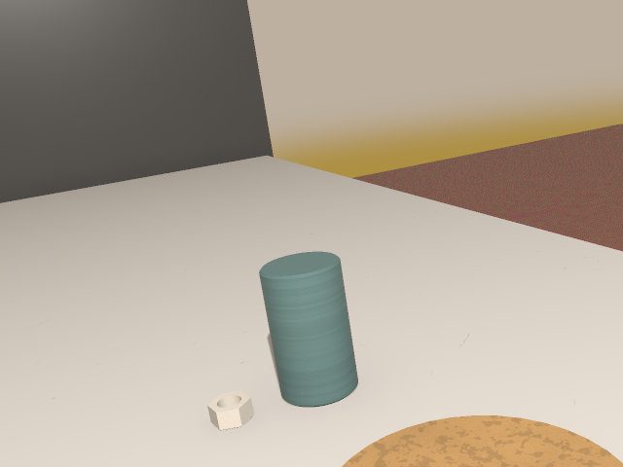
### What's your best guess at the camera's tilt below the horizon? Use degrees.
14°

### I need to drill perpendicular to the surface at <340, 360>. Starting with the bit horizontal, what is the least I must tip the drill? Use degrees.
0°

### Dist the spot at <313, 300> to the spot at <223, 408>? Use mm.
59 mm

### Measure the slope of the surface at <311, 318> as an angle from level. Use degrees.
90°

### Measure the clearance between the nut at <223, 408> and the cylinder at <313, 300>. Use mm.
15 mm

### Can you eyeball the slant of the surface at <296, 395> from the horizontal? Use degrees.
90°

